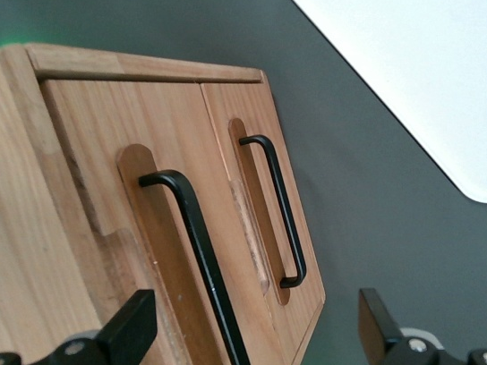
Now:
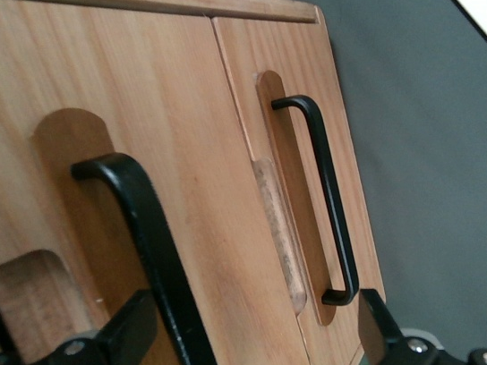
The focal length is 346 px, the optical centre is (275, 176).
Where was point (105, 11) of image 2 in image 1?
[145, 84]
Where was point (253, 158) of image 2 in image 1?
[229, 179]
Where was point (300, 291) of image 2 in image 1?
[263, 279]
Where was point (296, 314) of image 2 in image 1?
[263, 294]
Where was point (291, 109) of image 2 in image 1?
[252, 145]
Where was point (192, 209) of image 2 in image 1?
hidden
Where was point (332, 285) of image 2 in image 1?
[286, 274]
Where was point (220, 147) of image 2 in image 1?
[210, 170]
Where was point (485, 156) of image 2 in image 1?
[384, 174]
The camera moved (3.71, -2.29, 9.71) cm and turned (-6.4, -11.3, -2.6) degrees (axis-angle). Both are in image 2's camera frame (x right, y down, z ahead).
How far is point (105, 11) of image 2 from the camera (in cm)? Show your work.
Same point in image 1: (145, 84)
Lens distortion: small
With the camera's turn undone = (145, 84) rotated by (6.4, 11.3, 2.6) degrees = (220, 43)
Shift in x = 220 - 105 = 115 px
Pixels from centre = 220 - 275 = -55 px
Depth = (focal length * move right - pixels from centre * move ahead) / shift = (346 * 3.71 - (-55) * 9.71) / 115 = (1283.66 - (-534.05)) / 115 = 1817.71 / 115 = 15.8 cm
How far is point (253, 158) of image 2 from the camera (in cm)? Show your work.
Same point in image 1: (229, 179)
Lens distortion: small
With the camera's turn undone = (229, 179) rotated by (6.4, 11.3, 2.6) degrees = (298, 140)
Shift in x = 298 - 253 = 45 px
Pixels from centre = 298 - 275 = 23 px
Depth = (focal length * move right - pixels from centre * move ahead) / shift = (346 * 3.71 - 23 * 9.71) / 45 = (1283.66 - 223.33) / 45 = 1060.33 / 45 = 23.6 cm
